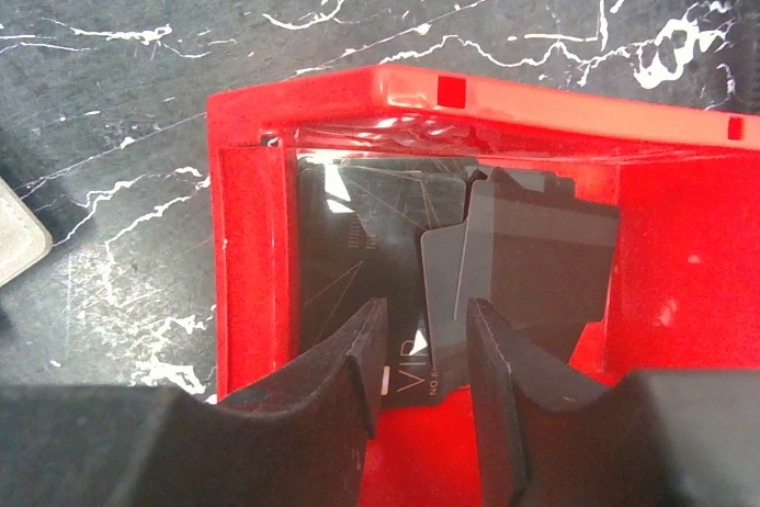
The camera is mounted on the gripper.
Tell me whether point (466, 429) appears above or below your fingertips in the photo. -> below
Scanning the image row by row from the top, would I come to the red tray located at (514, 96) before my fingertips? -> yes
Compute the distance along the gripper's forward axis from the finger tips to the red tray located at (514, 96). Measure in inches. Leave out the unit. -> 0.6
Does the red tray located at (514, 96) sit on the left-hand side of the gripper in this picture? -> no
